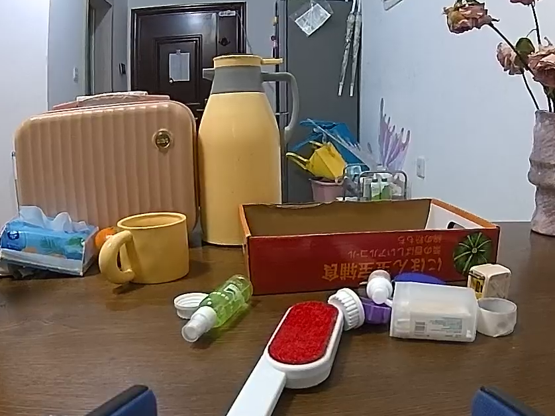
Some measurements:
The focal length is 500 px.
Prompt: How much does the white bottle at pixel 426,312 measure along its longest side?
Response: approximately 3.2 inches

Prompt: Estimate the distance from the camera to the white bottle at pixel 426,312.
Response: approximately 18.0 inches

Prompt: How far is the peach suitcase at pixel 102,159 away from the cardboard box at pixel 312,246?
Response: approximately 15.4 inches

